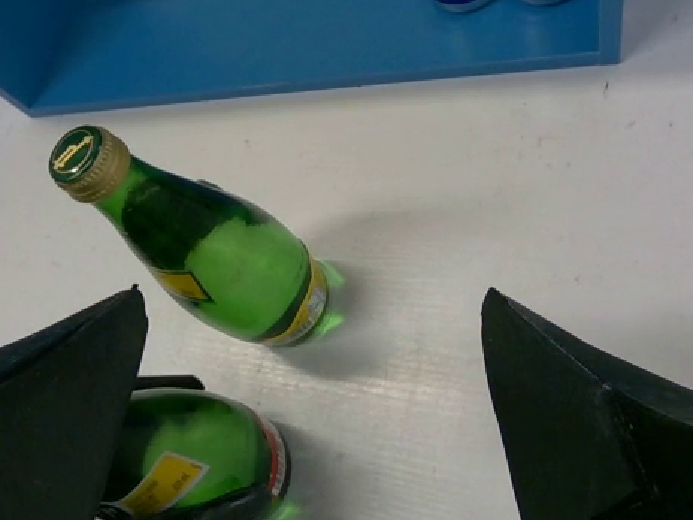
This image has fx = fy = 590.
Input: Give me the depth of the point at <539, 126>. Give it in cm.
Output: 35.4 cm, roughly.
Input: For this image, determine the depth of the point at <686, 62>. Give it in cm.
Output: The point at <686, 62> sits about 33.5 cm away.
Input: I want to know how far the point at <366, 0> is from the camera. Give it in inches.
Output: Its depth is about 17.0 in.
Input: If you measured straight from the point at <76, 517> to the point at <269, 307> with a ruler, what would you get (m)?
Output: Around 0.189 m.
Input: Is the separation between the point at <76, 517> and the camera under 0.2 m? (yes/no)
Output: yes
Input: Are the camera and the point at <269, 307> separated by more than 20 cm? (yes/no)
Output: yes
